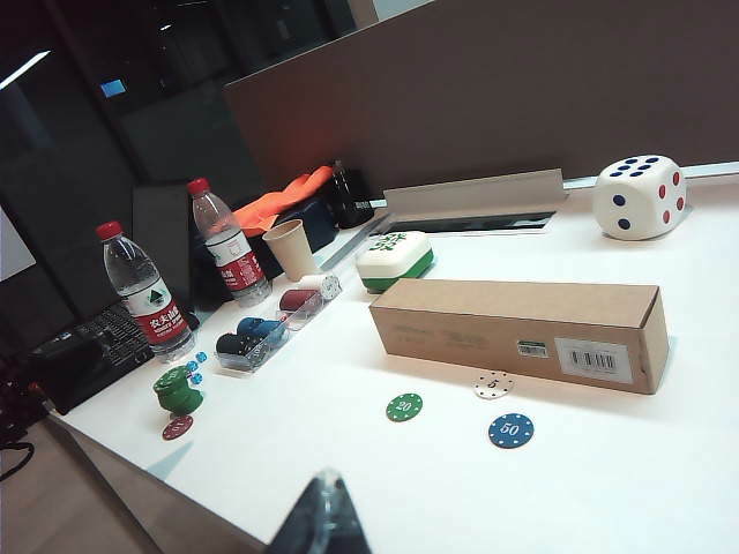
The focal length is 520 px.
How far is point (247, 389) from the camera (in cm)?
66.5
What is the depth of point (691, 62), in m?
0.657
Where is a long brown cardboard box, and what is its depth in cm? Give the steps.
Position in the image: (519, 329)
Opposite edges: (377, 328), (667, 340)
Span in pixels = sqrt((667 - 377)^2 + (340 - 328)^2) = 290 px
Real span ≈ 29.2 cm
Depth = focal length * real span / span in pixels = 520 * 29.2 / 290 = 52.4 cm
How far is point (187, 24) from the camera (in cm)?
313.3
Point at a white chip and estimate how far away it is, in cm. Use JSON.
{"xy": [495, 383], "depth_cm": 50.8}
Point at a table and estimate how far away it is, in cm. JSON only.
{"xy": [647, 486], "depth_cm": 36.4}
